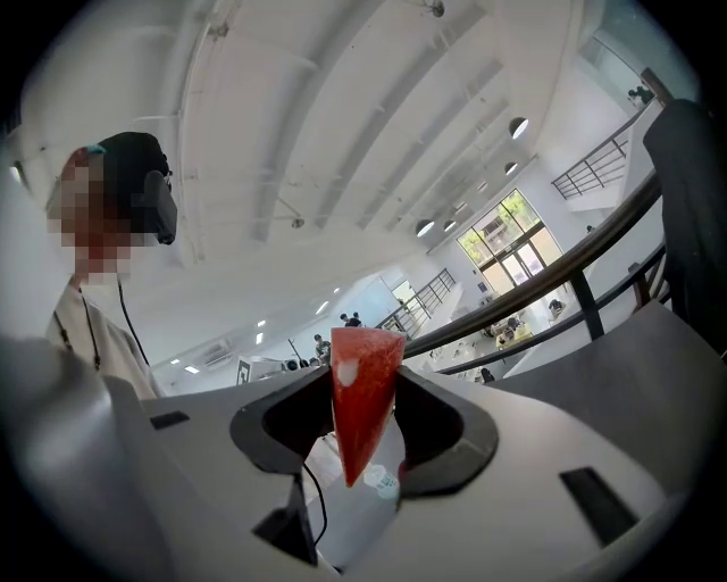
Prompt: I need to know which is nearer the camera, pixel column 515, row 244 or pixel column 368, row 141.
Response: Pixel column 368, row 141

Prompt: Depth to pixel column 436, row 207, please. (Unit: m)
Response: 6.06 m

Prompt: Measured from the camera, is pixel column 432, row 176 farther than pixel column 284, row 186?
Response: Yes

Prompt: Range to pixel column 325, row 189, in m?
Response: 2.96 m

Prompt: Distance of pixel column 352, row 189 from the lens, in m?
Response: 3.37 m

